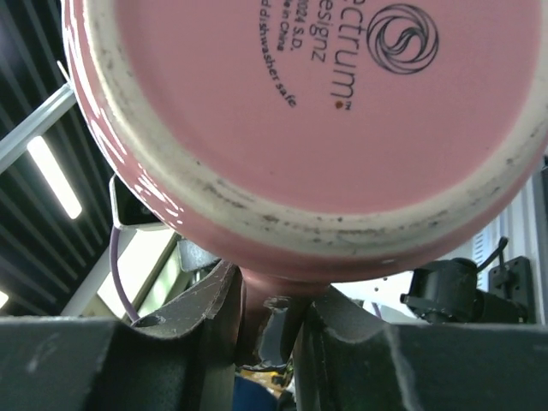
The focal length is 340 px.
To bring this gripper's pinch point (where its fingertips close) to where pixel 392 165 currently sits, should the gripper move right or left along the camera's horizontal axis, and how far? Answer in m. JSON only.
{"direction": "right", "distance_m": 0.028}

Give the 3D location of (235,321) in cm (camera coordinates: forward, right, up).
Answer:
(11.1, -1.3, -3.7)

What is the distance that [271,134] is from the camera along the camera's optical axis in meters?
0.067

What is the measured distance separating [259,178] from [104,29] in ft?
0.138

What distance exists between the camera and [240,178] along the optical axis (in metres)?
0.065

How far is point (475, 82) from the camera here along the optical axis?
71 mm

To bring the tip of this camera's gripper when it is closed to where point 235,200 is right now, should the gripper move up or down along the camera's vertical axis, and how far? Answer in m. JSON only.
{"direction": "up", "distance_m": 0.022}

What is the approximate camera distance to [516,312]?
0.430 metres

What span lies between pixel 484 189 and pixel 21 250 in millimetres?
3634

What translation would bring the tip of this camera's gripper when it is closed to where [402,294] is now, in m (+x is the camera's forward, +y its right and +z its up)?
(0.289, 0.172, -0.093)

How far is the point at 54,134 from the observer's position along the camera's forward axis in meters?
2.722

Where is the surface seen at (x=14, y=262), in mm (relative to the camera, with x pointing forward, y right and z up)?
(2940, -2296, -479)

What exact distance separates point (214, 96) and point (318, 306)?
0.181 ft

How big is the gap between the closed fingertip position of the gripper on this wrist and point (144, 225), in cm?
14.3

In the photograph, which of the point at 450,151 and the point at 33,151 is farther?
the point at 33,151

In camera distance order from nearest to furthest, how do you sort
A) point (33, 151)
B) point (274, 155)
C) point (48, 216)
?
point (274, 155)
point (33, 151)
point (48, 216)

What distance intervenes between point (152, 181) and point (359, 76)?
0.156 ft

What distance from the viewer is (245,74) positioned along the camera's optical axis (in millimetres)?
68

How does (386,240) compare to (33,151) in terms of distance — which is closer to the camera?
(386,240)

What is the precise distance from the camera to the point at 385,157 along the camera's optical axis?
0.223 ft

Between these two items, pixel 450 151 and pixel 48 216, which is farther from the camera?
pixel 48 216

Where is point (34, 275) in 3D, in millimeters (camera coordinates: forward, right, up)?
(3182, -2296, -642)

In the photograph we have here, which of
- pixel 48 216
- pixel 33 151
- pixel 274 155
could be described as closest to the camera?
pixel 274 155

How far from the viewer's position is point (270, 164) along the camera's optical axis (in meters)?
0.066

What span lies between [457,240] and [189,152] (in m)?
0.058

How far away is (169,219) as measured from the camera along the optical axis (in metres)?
0.070
